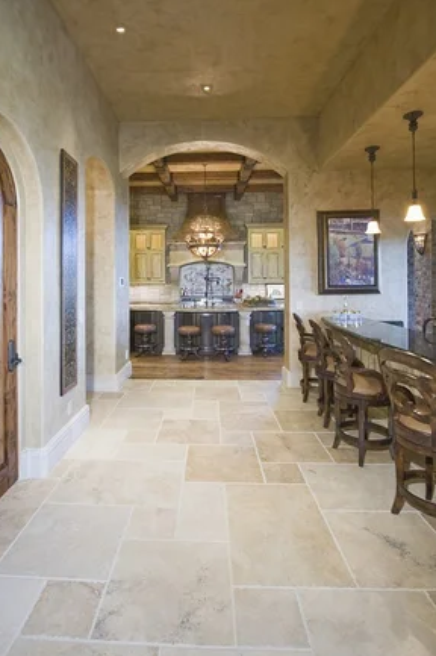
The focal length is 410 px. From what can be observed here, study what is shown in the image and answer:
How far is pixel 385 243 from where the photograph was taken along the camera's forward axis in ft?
17.7

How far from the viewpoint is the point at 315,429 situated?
409cm

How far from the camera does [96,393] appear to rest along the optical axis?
206 inches

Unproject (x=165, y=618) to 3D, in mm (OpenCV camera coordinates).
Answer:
(-225, 1199, 1847)

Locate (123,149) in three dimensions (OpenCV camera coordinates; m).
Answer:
(-1.27, -2.40, 5.19)

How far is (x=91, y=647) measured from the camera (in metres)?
1.70

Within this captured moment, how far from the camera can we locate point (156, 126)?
17.0 ft

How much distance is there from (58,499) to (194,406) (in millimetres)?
2145

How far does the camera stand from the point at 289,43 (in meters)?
3.41

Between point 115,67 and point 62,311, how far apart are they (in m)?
2.51

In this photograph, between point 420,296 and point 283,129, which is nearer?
point 283,129

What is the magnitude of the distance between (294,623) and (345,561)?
1.71 feet

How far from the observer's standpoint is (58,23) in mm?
2949

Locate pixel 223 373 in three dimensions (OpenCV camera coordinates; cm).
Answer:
(7, 68, 653)

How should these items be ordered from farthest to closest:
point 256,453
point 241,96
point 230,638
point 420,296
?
1. point 420,296
2. point 241,96
3. point 256,453
4. point 230,638

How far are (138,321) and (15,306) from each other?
5.49m

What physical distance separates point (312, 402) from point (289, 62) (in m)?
3.65

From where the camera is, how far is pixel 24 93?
8.24ft

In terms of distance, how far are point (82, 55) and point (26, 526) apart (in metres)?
3.84

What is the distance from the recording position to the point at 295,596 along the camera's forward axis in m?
2.00

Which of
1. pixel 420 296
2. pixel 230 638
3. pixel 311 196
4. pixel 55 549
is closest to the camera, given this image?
pixel 230 638

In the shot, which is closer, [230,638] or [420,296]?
[230,638]

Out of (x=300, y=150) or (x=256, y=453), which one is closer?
(x=256, y=453)
